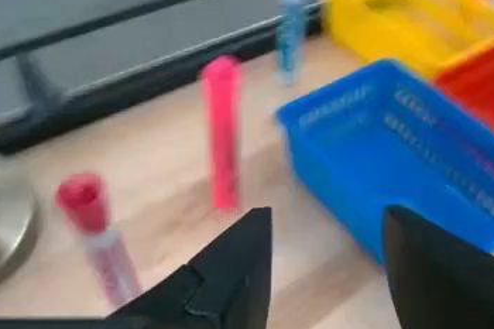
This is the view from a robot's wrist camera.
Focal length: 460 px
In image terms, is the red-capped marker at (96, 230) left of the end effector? Yep.
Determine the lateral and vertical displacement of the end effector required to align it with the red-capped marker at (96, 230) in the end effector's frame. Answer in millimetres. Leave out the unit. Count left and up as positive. 91, -41
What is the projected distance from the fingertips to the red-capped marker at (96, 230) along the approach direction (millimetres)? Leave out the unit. 71
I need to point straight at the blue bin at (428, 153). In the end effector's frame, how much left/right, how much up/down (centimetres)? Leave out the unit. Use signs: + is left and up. -9.4, -6.5
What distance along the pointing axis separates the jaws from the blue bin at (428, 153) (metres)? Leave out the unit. 0.229
